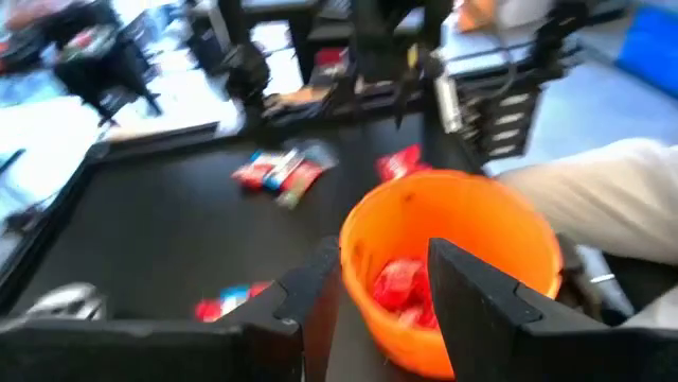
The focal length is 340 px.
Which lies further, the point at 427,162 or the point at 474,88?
the point at 474,88

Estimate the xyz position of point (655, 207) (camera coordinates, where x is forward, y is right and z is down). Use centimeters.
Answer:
(53.5, 49.4, 2.1)

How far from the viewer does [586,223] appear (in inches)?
22.81

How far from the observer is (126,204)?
60.9 centimetres

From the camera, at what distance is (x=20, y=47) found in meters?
1.642

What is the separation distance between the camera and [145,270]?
495mm

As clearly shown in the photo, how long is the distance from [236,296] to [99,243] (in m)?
0.295

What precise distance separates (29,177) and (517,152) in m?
2.935

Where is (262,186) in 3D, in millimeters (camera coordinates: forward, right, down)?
(586, -136, -14)

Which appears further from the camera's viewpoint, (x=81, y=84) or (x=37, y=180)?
(x=37, y=180)

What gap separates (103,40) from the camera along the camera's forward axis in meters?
1.657

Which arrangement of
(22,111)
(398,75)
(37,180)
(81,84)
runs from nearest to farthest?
(398,75) → (81,84) → (37,180) → (22,111)

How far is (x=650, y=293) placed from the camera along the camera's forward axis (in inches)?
20.98

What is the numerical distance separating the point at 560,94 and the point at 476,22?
1208 millimetres

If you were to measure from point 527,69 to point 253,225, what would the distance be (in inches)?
24.61

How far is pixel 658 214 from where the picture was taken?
53.2 centimetres

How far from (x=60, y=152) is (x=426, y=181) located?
303.0cm

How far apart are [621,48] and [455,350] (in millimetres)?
2911

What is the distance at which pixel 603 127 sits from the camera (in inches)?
70.33

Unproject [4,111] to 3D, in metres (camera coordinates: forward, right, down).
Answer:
(3.042, -3.016, -0.736)

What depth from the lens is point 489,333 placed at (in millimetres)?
63

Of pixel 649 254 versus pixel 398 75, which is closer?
pixel 398 75

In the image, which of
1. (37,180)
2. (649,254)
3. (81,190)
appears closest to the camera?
(649,254)
